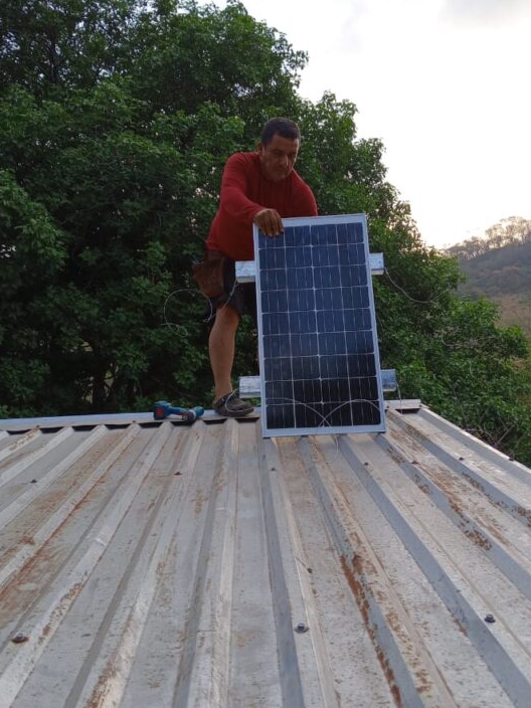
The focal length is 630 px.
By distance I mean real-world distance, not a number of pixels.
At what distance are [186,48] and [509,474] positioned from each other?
33.5ft

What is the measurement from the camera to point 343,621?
1.41m

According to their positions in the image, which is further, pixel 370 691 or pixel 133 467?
pixel 133 467

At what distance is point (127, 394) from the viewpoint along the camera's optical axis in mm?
9933

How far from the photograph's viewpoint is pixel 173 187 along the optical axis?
8978mm

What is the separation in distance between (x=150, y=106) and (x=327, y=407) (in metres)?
9.35

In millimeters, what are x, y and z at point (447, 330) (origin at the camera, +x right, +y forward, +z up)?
(3167, 11146, 420)

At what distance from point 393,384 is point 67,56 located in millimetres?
10956

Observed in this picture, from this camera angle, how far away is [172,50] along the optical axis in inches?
410

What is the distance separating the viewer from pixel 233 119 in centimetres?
931

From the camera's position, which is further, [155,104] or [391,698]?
[155,104]

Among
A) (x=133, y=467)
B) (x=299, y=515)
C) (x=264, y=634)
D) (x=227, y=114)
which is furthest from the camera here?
(x=227, y=114)

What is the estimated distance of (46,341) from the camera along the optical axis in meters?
9.21

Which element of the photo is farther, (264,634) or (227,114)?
(227,114)

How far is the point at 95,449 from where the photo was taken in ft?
10.3

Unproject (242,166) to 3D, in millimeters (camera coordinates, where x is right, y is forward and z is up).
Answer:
(-132, 3616, 1084)

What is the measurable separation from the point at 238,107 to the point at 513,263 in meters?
39.4

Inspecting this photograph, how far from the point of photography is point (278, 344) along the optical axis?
3.19 m

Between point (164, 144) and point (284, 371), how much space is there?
21.4 feet

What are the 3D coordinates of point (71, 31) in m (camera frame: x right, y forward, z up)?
(-3.66, 11.66, 6.09)

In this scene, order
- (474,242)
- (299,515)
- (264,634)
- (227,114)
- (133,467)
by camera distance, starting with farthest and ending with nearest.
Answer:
(474,242)
(227,114)
(133,467)
(299,515)
(264,634)

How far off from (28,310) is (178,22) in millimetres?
6238

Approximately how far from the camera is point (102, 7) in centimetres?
1188
